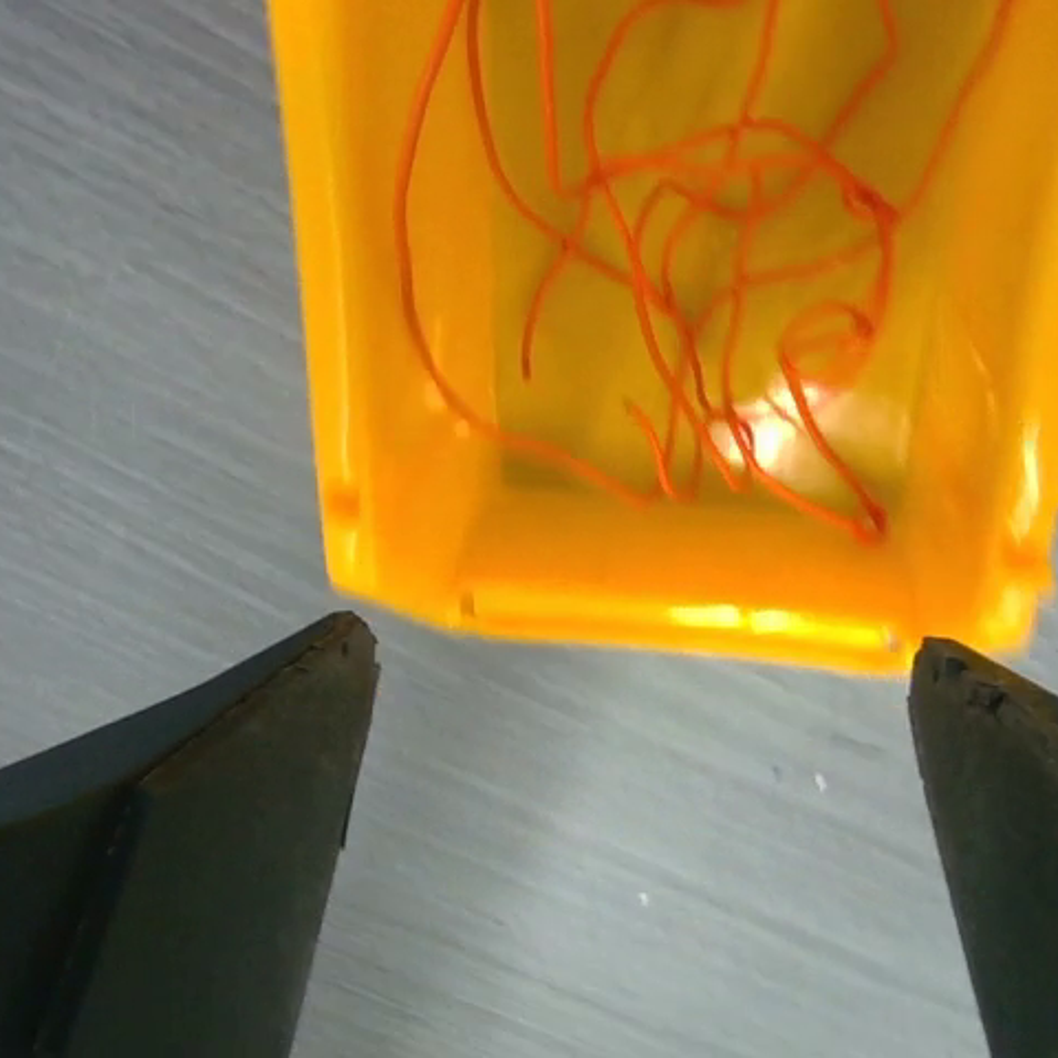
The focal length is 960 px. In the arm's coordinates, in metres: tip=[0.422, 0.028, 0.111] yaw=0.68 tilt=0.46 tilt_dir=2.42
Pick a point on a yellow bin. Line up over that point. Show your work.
Yellow bin: at (708, 230)
Going straight down, the gripper lands at: (675, 456)
Gap right in the image ≈ 0.007 m
Gap up in the image ≈ 0.053 m
Image right, in the arm's axes = (cos(yaw), sin(yaw)) = (cos(0.68), sin(0.68)) = (0.778, 0.629)
Image up, in the arm's axes = (-sin(yaw), cos(yaw)) = (-0.629, 0.778)
Move = gap right × image right + gap up × image up = 0.007 × (0.778, 0.629) + 0.053 × (-0.629, 0.778) = (-0.028, 0.046) m
Target = tip + move = (0.422, 0.028) + (-0.028, 0.046) = (0.394, 0.074) m
Length of the move = √((-0.028)² + 0.046²) = 0.054 m
Lined up already (within 0.02 m)? 0.054 ≥ 0.02, so no
